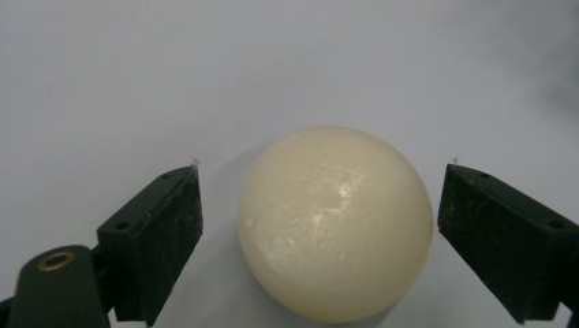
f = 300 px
Operator: I need the width of the ball. Measure in inches.
Robot: 2.5 in, roughly.
